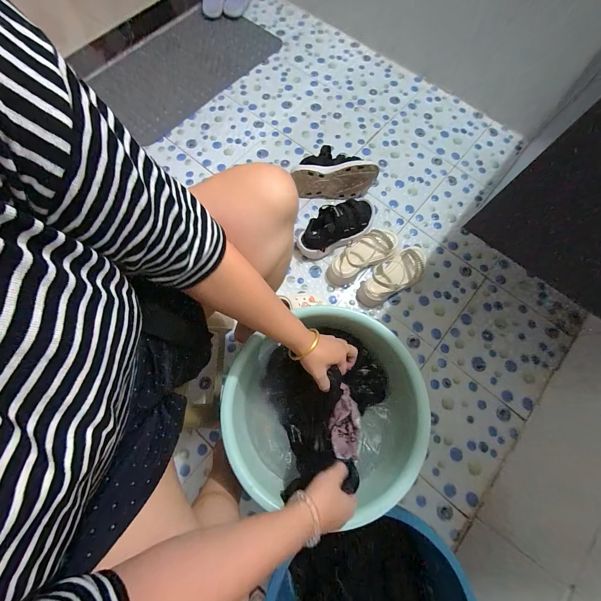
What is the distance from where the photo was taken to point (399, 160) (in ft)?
3.243

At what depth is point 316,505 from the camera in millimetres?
322

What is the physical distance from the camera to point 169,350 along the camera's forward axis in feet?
1.210

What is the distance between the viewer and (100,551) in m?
0.260

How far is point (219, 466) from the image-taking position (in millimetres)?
515

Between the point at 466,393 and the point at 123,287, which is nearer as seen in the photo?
the point at 123,287

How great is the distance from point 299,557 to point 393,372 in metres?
0.510

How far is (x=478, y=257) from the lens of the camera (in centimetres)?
86.0

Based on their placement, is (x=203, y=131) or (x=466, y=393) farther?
(x=203, y=131)

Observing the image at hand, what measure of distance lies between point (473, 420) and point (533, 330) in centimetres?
33.4

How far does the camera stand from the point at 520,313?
32.20 inches

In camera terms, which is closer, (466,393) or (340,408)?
(340,408)

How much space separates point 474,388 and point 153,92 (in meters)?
1.563

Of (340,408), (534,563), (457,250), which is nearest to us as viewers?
(340,408)

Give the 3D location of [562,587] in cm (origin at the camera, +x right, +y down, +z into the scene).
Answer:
(47.9, 52.5, 49.0)

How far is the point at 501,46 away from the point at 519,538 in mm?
1572

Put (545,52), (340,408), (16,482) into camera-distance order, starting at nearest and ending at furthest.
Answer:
(16,482), (340,408), (545,52)

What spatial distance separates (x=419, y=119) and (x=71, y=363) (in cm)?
131.3

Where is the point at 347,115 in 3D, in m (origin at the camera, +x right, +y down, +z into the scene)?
(0.185, -0.723, 1.050)

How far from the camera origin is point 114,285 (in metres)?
0.205

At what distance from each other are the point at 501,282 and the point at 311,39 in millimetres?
1246

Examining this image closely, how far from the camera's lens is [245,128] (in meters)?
1.015

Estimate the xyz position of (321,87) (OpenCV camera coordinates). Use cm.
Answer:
(8.7, -86.2, 108.6)
